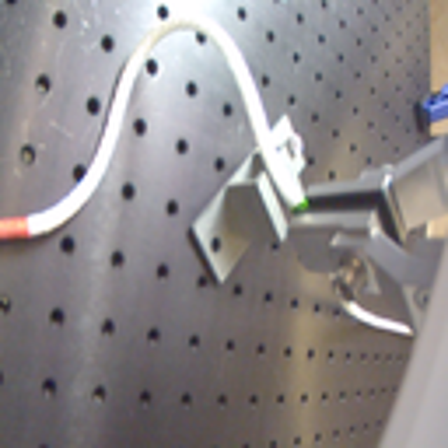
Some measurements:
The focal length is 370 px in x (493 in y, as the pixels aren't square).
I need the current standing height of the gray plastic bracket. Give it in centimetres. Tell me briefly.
Its top is 2.9 cm up.
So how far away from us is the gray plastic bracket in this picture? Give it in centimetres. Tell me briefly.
It's 19.9 cm away.
